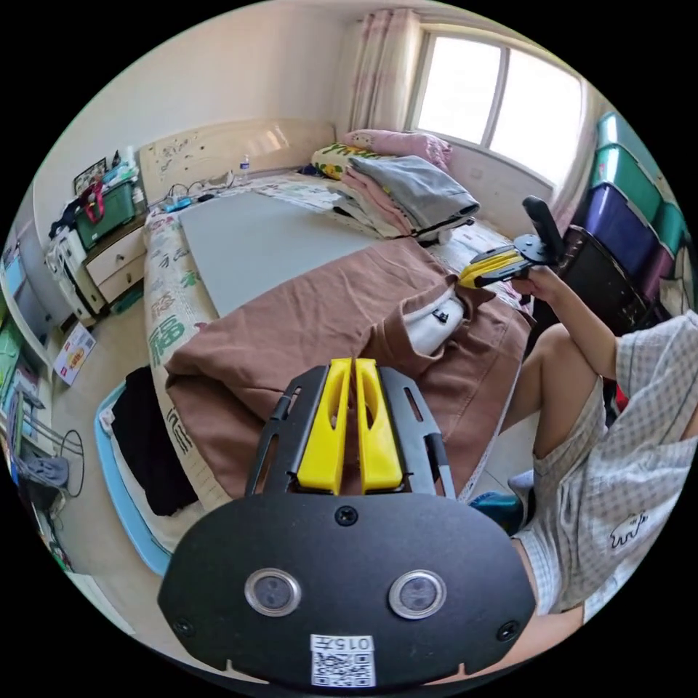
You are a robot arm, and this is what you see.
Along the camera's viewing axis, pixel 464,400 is 0.238 meters out.
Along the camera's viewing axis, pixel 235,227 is 0.527 meters out.
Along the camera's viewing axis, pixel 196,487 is 0.178 meters out.
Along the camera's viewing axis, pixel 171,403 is 0.218 meters out.
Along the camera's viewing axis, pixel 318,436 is 0.075 meters out.
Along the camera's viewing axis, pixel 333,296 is 0.311 meters out.
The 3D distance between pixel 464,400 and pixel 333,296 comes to 0.243 meters.
